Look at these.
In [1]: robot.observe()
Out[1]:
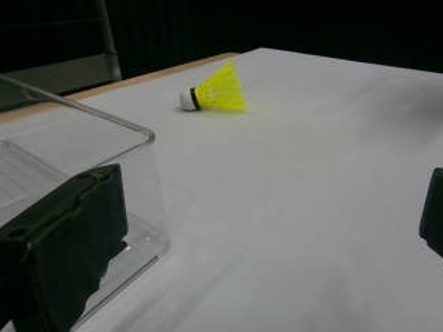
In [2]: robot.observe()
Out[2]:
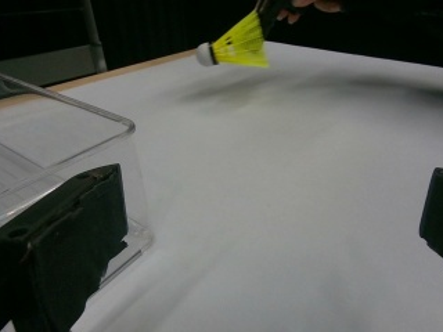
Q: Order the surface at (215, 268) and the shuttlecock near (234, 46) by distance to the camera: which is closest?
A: the surface at (215, 268)
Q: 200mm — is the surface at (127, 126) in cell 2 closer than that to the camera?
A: yes
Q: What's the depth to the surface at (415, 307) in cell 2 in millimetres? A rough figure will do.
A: 149mm
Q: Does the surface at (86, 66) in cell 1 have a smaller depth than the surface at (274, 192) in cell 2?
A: no
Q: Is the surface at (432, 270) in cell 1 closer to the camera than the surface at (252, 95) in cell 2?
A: yes
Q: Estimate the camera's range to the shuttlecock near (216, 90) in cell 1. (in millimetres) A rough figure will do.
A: 382mm
